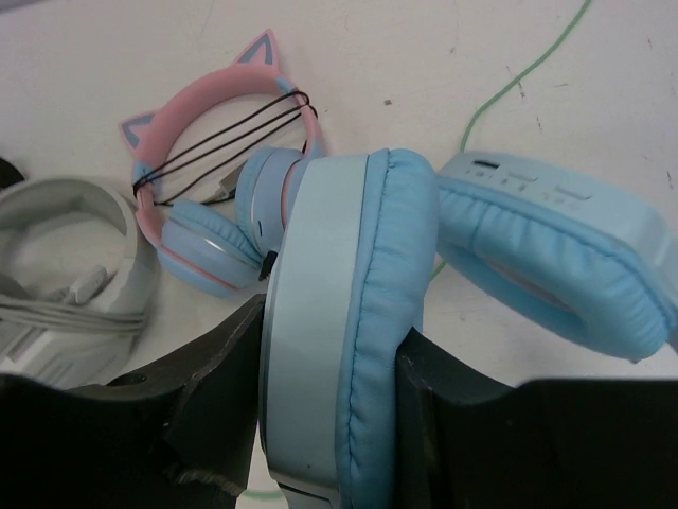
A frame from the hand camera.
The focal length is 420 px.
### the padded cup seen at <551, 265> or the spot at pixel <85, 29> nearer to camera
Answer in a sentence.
Between the spot at pixel <85, 29> and the padded cup seen at <551, 265>, the nearer to the camera turns out to be the padded cup seen at <551, 265>.

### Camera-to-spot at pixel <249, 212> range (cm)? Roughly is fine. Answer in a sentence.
The camera sees the spot at pixel <249, 212> at a depth of 29 cm.

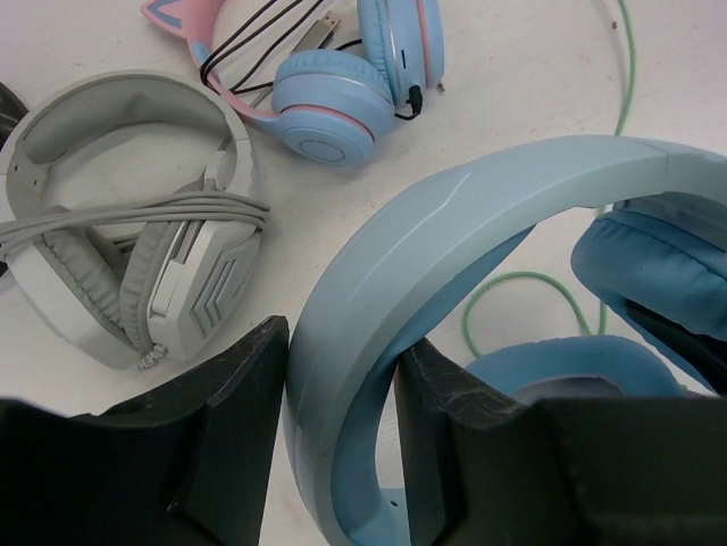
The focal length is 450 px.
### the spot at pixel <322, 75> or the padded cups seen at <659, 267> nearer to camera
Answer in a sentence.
Between the padded cups seen at <659, 267> and the spot at pixel <322, 75>, the nearer to the camera turns out to be the padded cups seen at <659, 267>.

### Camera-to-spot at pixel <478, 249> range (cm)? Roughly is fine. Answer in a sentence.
The camera sees the spot at pixel <478, 249> at a depth of 10 cm.

